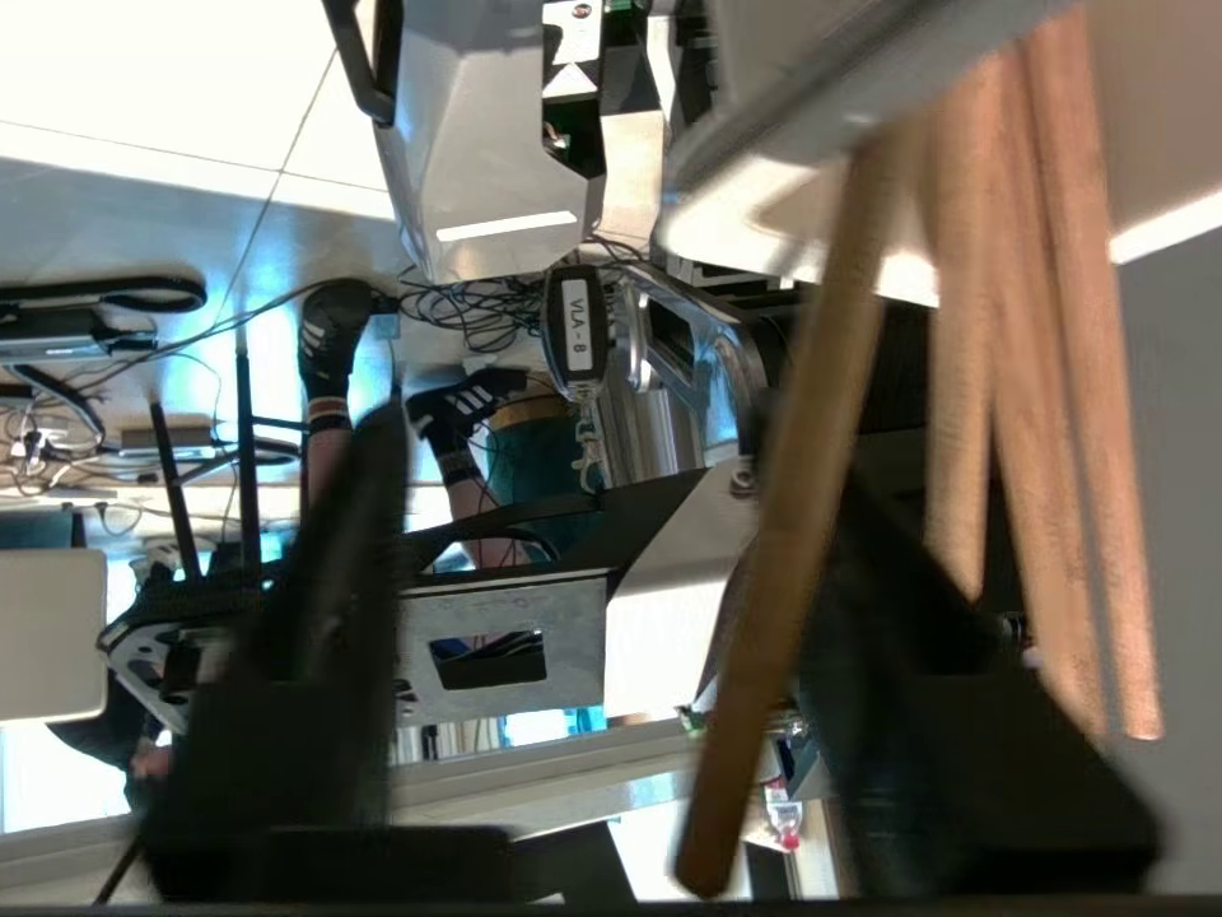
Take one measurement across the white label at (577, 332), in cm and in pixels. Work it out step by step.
Physical span ≈ 4.1 cm
Edges: (574, 278), (580, 371)
Span in pixels = √((580 − 574)² + (371 − 278)²) = 93 px
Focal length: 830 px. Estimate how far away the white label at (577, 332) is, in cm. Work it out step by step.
Depth = focal length × physical span ÷ span in pixels = 830 × 4.1 ÷ 93 = 36.6 cm
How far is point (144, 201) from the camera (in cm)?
102.4
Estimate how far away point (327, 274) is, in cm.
123.1
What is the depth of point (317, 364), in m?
1.368
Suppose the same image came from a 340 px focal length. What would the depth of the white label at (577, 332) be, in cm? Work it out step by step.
Depth = focal length × physical span ÷ span in pixels = 340 × 4.1 ÷ 93 = 15.0 cm
